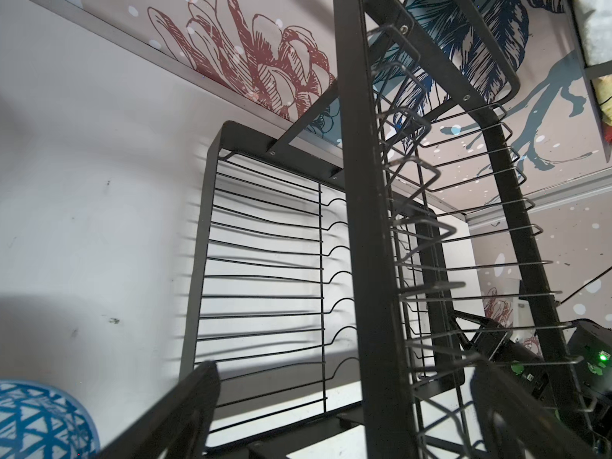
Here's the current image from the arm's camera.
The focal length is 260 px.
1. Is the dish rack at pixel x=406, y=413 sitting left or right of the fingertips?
Right
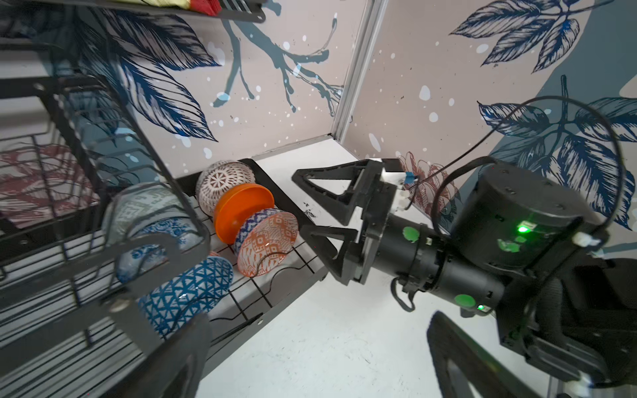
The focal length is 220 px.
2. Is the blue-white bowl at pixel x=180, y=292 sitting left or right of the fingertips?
Left
